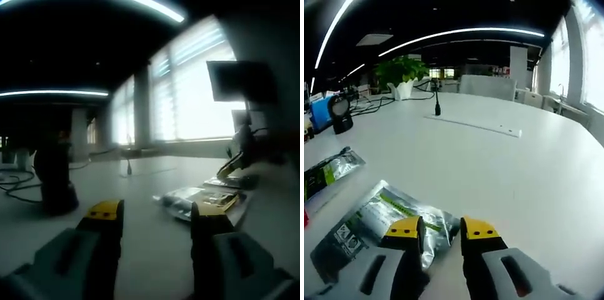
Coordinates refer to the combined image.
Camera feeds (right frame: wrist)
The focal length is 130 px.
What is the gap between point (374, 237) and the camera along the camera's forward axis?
9.1 cm

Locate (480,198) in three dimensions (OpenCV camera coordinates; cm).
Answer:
(3.2, 5.8, 14.7)

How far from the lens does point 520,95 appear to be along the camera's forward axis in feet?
7.655

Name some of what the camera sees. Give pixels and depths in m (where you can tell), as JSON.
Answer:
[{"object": "small black stand", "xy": [437, 105], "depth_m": 0.396}, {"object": "silvery sheet packet", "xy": [374, 218], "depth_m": 0.112}, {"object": "white table", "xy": [521, 181], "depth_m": 0.169}, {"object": "white strip", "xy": [477, 125], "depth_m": 0.346}, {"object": "potted plant", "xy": [403, 72], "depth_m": 0.656}, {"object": "blue box", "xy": [321, 112]}]

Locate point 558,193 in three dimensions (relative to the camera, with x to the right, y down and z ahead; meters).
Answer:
(0.155, 0.062, 0.143)

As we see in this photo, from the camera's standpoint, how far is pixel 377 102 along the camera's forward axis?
2.469ft

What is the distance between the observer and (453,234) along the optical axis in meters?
0.108

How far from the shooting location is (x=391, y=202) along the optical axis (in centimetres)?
13.4

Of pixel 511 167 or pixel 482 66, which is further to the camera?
pixel 482 66

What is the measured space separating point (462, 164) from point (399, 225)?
13.9cm

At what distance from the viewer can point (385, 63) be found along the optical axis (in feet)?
2.007

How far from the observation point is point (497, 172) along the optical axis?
0.187 m

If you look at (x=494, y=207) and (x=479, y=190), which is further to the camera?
(x=479, y=190)

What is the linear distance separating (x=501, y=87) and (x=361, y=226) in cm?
102.0

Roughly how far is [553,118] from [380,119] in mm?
785

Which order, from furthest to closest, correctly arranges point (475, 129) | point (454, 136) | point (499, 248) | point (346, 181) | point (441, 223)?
point (475, 129)
point (454, 136)
point (346, 181)
point (441, 223)
point (499, 248)

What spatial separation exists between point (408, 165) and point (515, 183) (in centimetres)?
16.2

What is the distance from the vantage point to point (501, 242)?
2.49 inches
